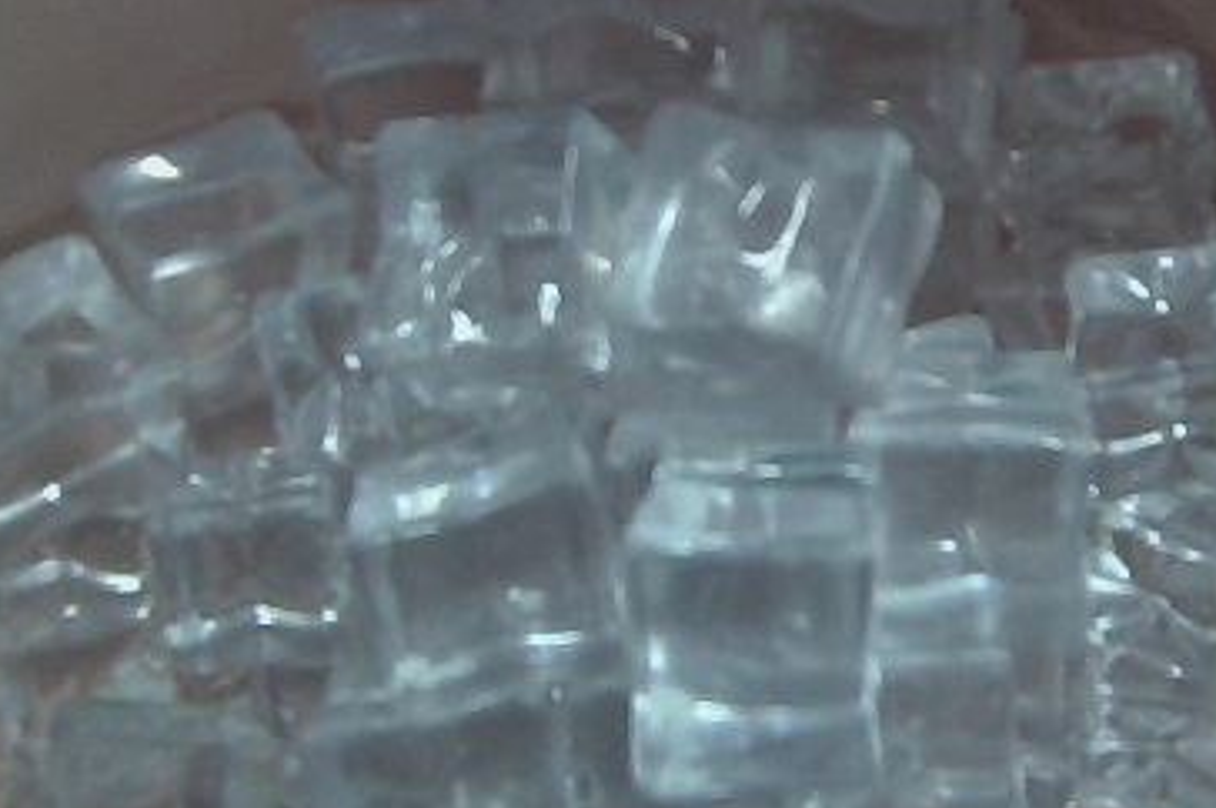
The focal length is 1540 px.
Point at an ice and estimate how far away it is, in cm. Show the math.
Location: (212, 222)
Edge pixels: (142, 303), (338, 188)
Apparent size = √((338 - 142)² + (303 - 188)²) = 227 px
True size ≈ 2.3 cm
Distance from the camera = focal length · true size / apparent size = 1540 · 2.3 / 227 = 15.6 cm
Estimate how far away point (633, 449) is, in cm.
14.5
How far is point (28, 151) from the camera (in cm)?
14.5
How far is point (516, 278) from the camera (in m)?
0.140
